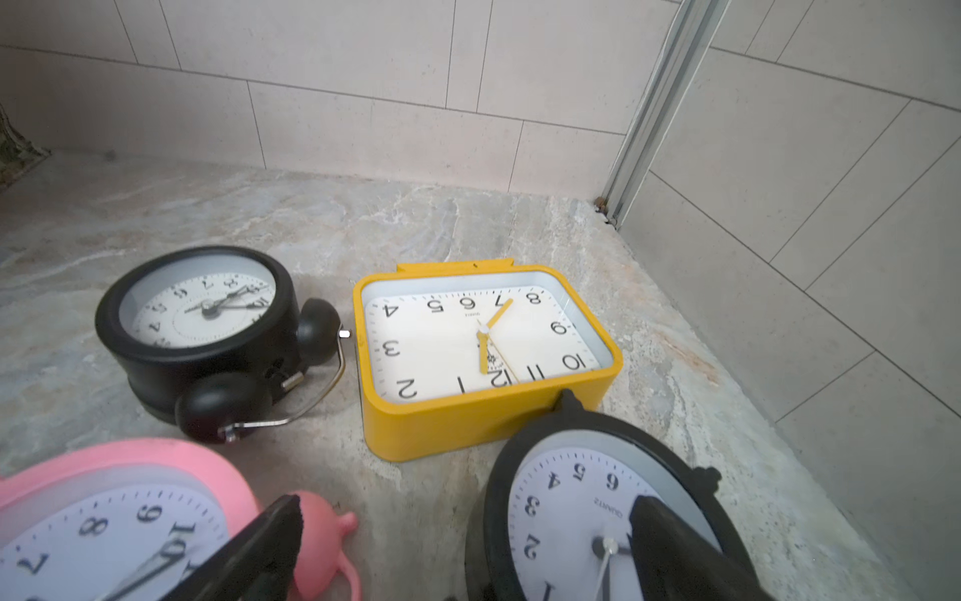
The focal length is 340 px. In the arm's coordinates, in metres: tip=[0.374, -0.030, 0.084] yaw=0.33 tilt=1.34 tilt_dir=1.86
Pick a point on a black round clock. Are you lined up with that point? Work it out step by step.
Black round clock: pixel (548, 529)
Where the gripper would land if lowered straight down: (446, 583)
Error right in the picture ≈ 0.036 m
Error up in the picture ≈ 0.010 m
Picture right, in the arm's axes = (cos(yaw), sin(yaw)) = (cos(0.33), sin(0.33)) = (0.946, 0.324)
Picture up, in the arm's axes = (-sin(yaw), cos(yaw)) = (-0.324, 0.946)
Move = error right · picture right + error up · picture up = 0.036 · (0.946, 0.324) + 0.010 · (-0.324, 0.946) = (0.031, 0.021) m
New position = tip + move = (0.374, -0.030) + (0.031, 0.021) = (0.405, -0.009) m
Length of the move = √(0.031² + 0.021²) = 0.037 m
Lined up (within 0.02 m)? 0.037 ≥ 0.02, so no
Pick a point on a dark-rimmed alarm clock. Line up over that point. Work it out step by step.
Dark-rimmed alarm clock: pixel (205, 330)
Where the gripper would land if lowered straight down: (446, 583)
Error right in the picture ≈ -0.125 m
Error up in the picture ≈ 0.078 m
Picture right, in the arm's axes = (cos(yaw), sin(yaw)) = (cos(0.33), sin(0.33)) = (0.946, 0.324)
Picture up, in the arm's axes = (-sin(yaw), cos(yaw)) = (-0.324, 0.946)
Move = error right · picture right + error up · picture up = -0.125 · (0.946, 0.324) + 0.078 · (-0.324, 0.946) = (-0.144, 0.033) m
New position = tip + move = (0.374, -0.030) + (-0.144, 0.033) = (0.230, 0.003) m
Length of the move = √((-0.144)² + 0.033²) = 0.148 m
Lined up to begin with (within 0.02 m)? 0.148 ≥ 0.02, so no
